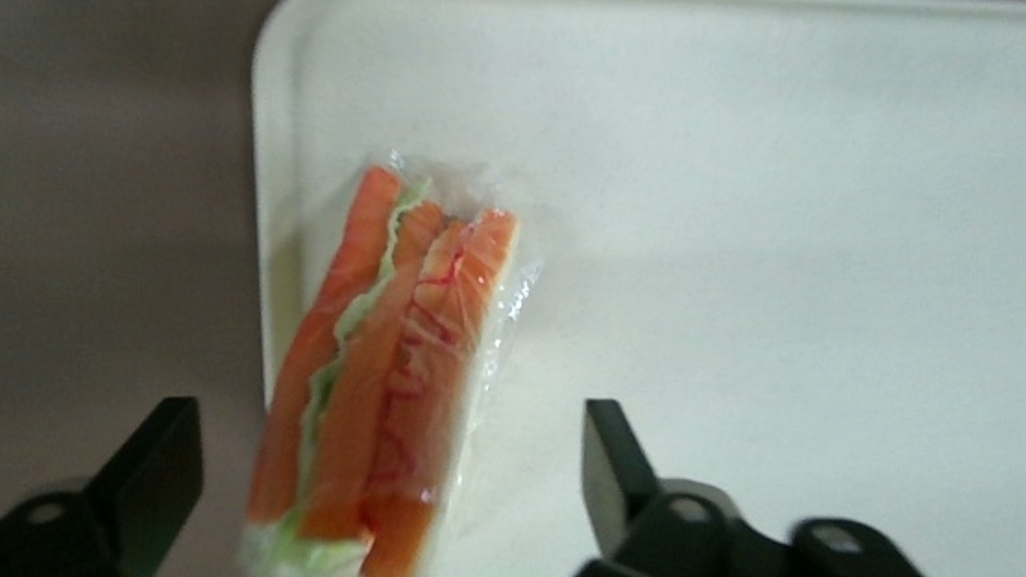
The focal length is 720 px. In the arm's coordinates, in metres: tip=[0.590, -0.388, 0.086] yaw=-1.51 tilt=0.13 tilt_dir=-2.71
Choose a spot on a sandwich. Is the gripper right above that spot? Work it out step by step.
Sandwich: pixel (389, 381)
Going straight down, the gripper lands at: (397, 414)
Gap right in the picture ≈ -0.002 m
Gap up in the picture ≈ 0.004 m
Picture right, in the arm's axes = (cos(yaw), sin(yaw)) = (cos(-1.51), sin(-1.51)) = (0.061, -0.998)
Picture up, in the arm's axes = (-sin(yaw), cos(yaw)) = (0.998, 0.061)
Move = gap right × picture right + gap up × picture up = -0.002 × (0.061, -0.998) + 0.004 × (0.998, 0.061) = (0.004, 0.002) m
Goal = tip + move = (0.590, -0.388) + (0.004, 0.002) = (0.594, -0.386) m
Distance to move = √(0.004² + 0.002²) = 0.004 m
Lined up (within 0.02 m)? 0.004 < 0.02, so yes
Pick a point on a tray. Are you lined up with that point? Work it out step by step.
Tray: pixel (742, 195)
Going straight down, the gripper lands at: (397, 414)
Gap right in the picture ≈ 0.116 m
Gap up in the picture ≈ 0.023 m
Picture right, in the arm's axes = (cos(yaw), sin(yaw)) = (cos(-1.51), sin(-1.51)) = (0.061, -0.998)
Picture up, in the arm's axes = (-sin(yaw), cos(yaw)) = (0.998, 0.061)
Move = gap right × picture right + gap up × picture up = 0.116 × (0.061, -0.998) + 0.023 × (0.998, 0.061) = (0.030, -0.114) m
Goal = tip + move = (0.590, -0.388) + (0.030, -0.114) = (0.620, -0.502) m
Distance to move = √(0.030² + (-0.114)²) = 0.118 m
Lined up (within 0.02 m)? 0.118 ≥ 0.02, so no
